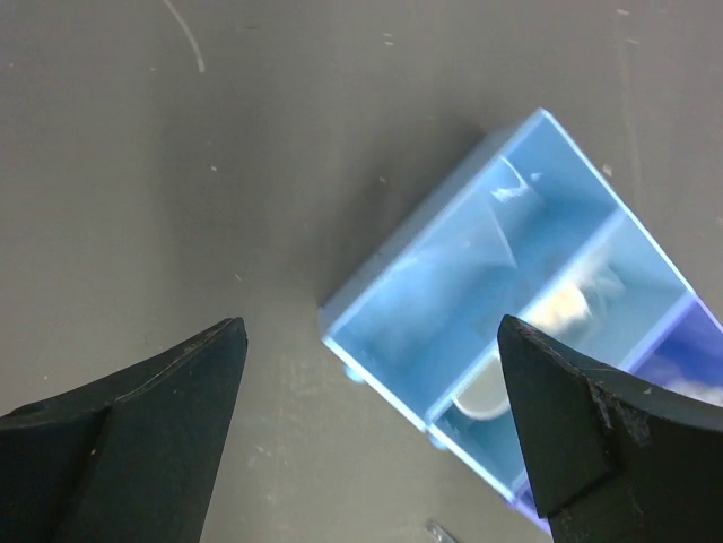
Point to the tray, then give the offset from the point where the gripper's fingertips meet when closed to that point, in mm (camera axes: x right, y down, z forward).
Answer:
(452, 306), offset (59, 4, 160)

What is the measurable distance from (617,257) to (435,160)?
0.137m

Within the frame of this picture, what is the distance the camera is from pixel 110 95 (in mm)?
250

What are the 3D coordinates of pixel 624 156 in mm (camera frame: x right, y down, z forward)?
(188, -84, 319)

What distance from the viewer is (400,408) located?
0.762 feet

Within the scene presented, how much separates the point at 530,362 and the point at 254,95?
22.6 cm

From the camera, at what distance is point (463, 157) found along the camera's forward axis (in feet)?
0.972

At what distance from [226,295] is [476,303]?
16.4cm

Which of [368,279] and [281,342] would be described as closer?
[368,279]

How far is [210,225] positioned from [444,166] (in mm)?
156

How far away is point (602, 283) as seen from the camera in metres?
0.304

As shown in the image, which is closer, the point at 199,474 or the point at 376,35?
the point at 199,474

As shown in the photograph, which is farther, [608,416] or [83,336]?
[83,336]

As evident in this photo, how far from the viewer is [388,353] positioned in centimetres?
30.5

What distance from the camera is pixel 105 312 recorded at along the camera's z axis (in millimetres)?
268

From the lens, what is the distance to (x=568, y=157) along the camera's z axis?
0.243 metres

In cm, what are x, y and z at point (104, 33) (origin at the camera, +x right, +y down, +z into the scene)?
(-14.7, -13.4, 24.5)

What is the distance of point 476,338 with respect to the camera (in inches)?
10.19
